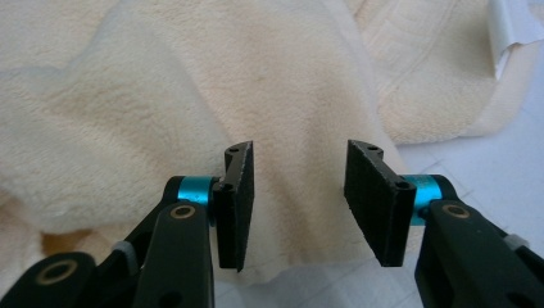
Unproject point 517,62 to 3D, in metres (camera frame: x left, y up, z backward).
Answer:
(-0.138, 0.051, -0.156)

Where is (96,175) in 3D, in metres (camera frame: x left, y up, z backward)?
(0.061, -0.007, -0.096)

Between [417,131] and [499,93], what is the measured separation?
5.3 cm

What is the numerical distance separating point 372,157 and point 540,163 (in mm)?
110

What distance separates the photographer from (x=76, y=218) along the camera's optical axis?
96 mm

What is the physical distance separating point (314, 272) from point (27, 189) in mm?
112

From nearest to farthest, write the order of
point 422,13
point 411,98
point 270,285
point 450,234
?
point 450,234 → point 270,285 → point 411,98 → point 422,13

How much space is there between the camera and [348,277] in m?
0.118

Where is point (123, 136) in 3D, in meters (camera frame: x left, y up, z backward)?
(0.053, 0.006, -0.100)

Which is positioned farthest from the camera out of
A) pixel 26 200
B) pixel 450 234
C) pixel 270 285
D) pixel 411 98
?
pixel 411 98

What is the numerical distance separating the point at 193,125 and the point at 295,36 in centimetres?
6.1

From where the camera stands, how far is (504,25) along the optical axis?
142 mm

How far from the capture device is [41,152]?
0.096 metres

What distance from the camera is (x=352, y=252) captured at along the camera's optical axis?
119 millimetres

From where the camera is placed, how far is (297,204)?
10.5 cm

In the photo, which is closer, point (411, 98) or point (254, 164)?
point (254, 164)

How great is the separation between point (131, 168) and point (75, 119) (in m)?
0.028

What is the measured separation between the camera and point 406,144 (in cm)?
14.4

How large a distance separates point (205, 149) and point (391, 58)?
13.1 centimetres

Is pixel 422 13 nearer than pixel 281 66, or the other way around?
pixel 281 66

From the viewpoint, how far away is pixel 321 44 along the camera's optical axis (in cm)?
12.3

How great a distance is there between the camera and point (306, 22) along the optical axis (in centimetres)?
12.8

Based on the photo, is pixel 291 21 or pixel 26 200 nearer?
pixel 26 200
